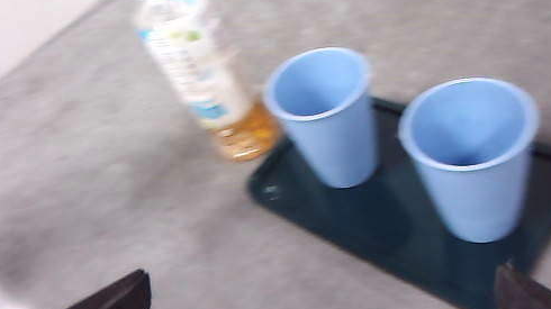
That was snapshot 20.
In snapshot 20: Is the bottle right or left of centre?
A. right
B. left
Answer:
B.
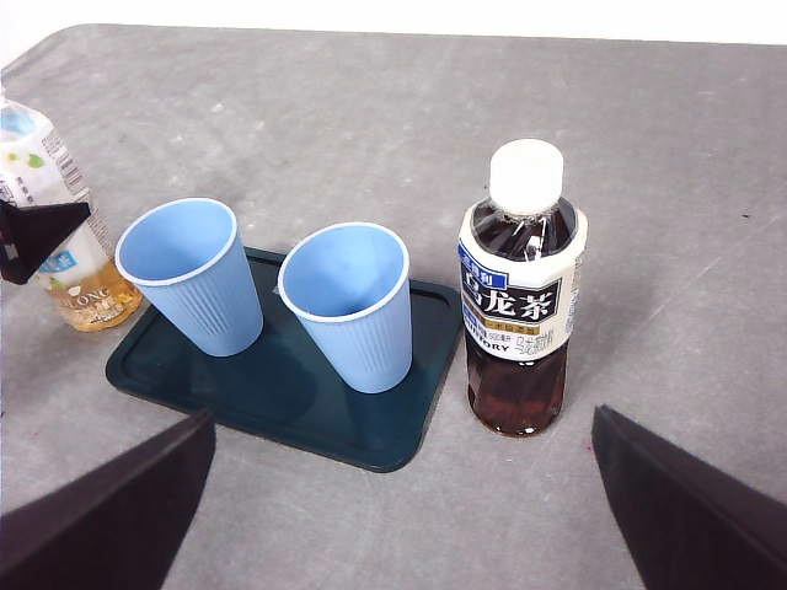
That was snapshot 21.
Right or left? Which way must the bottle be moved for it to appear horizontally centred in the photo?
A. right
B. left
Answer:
B.
